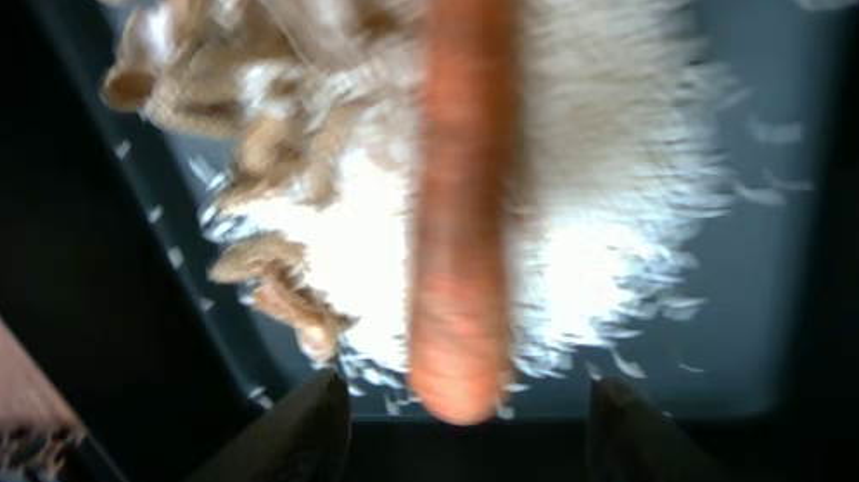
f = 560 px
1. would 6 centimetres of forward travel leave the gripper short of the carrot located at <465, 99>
no
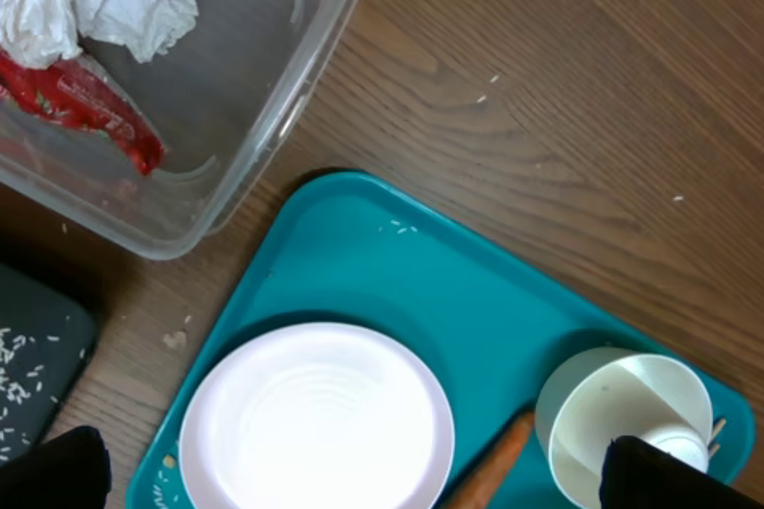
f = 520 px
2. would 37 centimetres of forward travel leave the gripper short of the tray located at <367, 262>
no
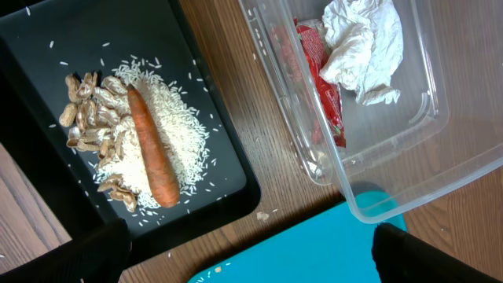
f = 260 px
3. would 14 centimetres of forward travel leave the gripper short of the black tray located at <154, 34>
yes
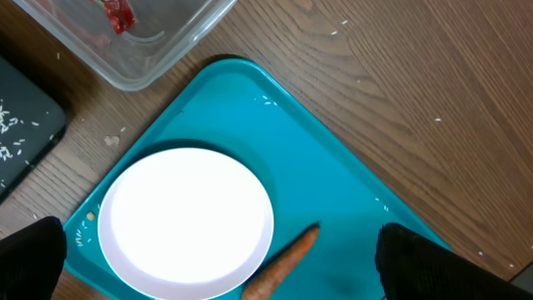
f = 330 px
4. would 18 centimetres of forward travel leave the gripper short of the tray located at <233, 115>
yes
